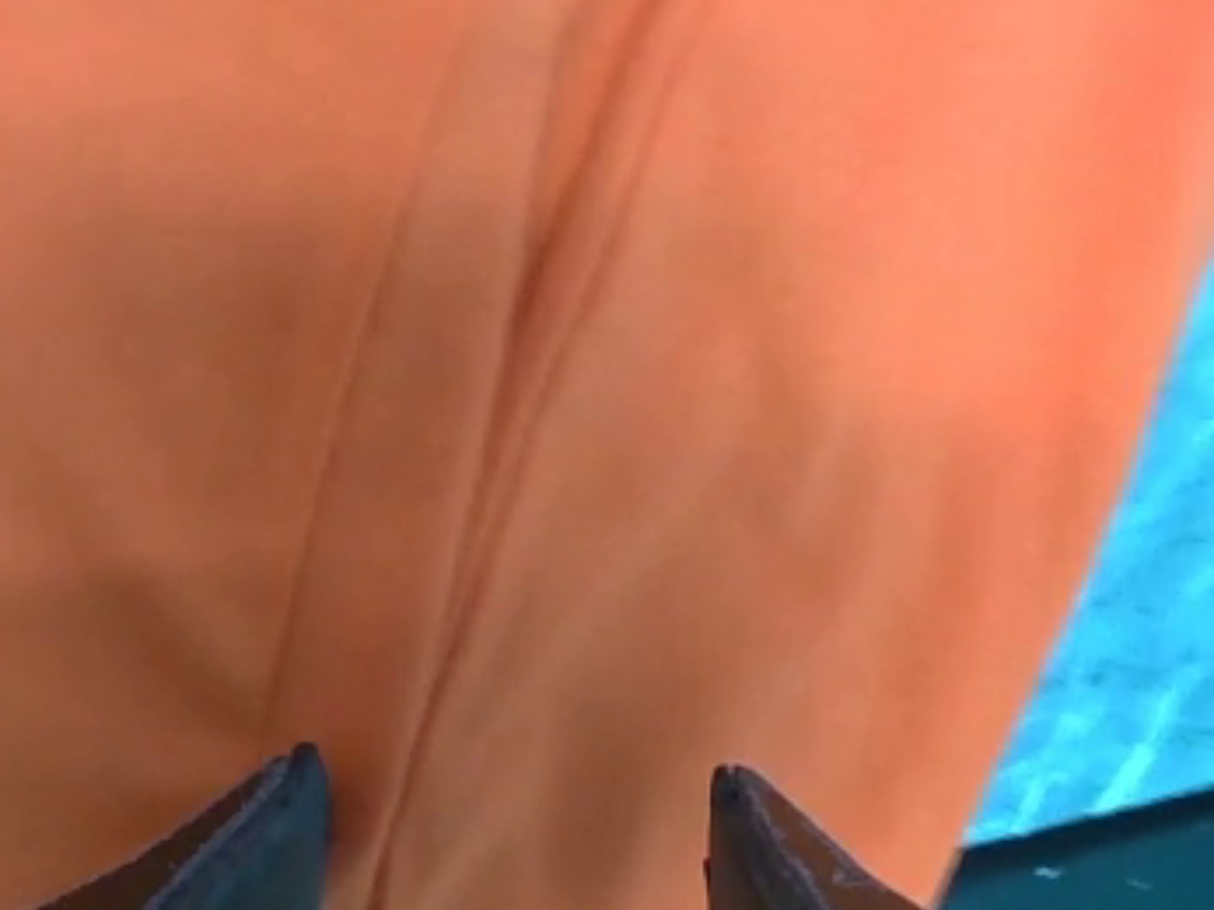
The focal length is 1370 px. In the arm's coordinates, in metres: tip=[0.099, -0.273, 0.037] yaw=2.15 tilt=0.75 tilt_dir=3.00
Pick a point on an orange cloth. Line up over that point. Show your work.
Orange cloth: pixel (488, 285)
Where the gripper would land: (434, 725)
Offset right in the image ≈ 0.009 m
Offset up in the image ≈ 0.052 m
Image right, in the arm's axes = (cos(yaw), sin(yaw)) = (cos(2.15), sin(2.15)) = (-0.547, 0.837)
Image up, in the arm's axes = (-sin(yaw), cos(yaw)) = (-0.837, -0.547)
Move = offset right × image right + offset up × image up = 0.009 × (-0.547, 0.837) + 0.052 × (-0.837, -0.547) = (-0.048, -0.021) m
New position = tip + move = (0.099, -0.273) + (-0.048, -0.021) = (0.051, -0.294) m
Length of the move = √((-0.048)² + (-0.021)²) = 0.052 m
Lined up to begin with (within 0.02 m)? 0.052 ≥ 0.02, so no
